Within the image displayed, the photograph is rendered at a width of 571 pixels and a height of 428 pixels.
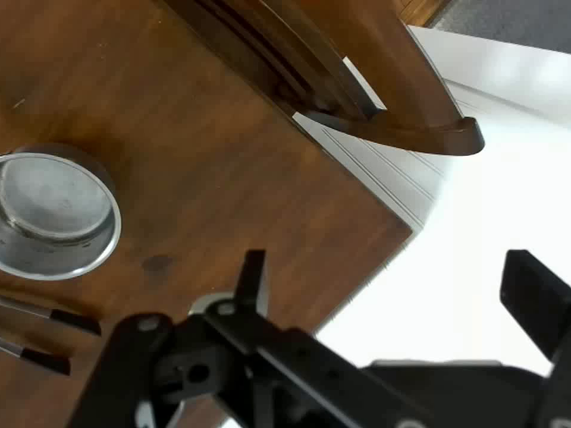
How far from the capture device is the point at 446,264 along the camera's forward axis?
2.318ft

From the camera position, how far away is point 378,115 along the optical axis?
0.554 meters

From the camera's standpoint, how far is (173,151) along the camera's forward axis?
22.00 inches

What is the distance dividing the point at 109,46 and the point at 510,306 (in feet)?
1.585

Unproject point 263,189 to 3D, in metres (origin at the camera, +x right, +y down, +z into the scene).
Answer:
(-0.031, -0.034, 0.614)

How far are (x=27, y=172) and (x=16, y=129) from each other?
0.051m

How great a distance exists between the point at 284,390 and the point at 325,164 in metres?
0.544

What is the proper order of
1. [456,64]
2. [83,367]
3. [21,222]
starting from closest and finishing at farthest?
[21,222]
[83,367]
[456,64]

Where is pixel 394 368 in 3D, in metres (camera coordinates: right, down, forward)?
(0.024, 0.033, 0.093)

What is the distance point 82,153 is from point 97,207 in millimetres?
76

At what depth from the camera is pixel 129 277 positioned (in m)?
0.630

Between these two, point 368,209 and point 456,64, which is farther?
point 456,64

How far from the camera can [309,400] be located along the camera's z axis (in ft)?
0.262

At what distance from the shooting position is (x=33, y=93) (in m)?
0.492

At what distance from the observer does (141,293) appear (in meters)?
0.647

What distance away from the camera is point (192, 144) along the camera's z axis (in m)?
0.560

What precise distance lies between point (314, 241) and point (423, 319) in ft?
0.744

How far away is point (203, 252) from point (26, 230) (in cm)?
22.0

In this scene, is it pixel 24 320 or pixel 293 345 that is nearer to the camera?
pixel 293 345

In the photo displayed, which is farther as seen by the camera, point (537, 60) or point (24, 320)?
point (537, 60)

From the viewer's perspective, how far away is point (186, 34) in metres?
0.500

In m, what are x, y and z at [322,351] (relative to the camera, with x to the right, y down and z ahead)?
(0.008, 0.029, 0.091)

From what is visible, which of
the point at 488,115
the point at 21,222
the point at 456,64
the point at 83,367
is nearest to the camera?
the point at 21,222
